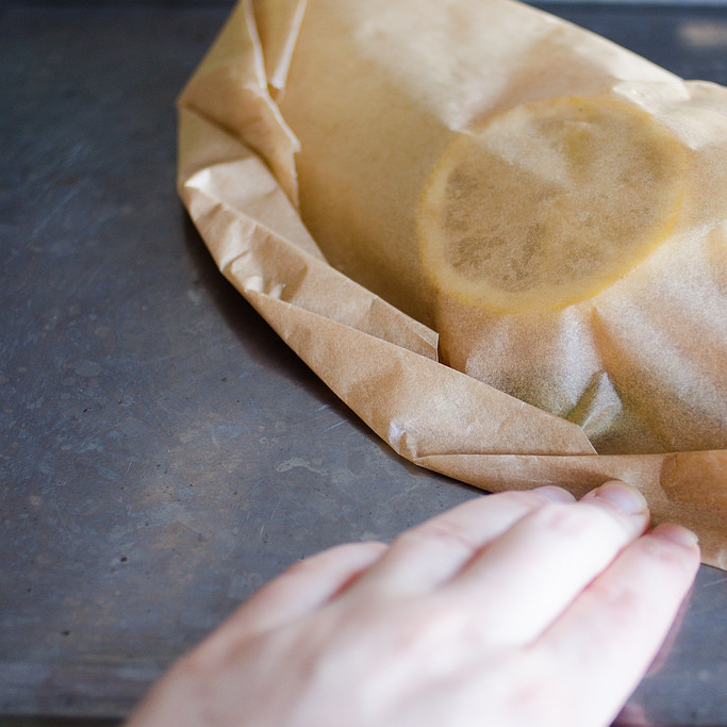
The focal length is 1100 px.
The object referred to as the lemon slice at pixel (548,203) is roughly 59 mm long.
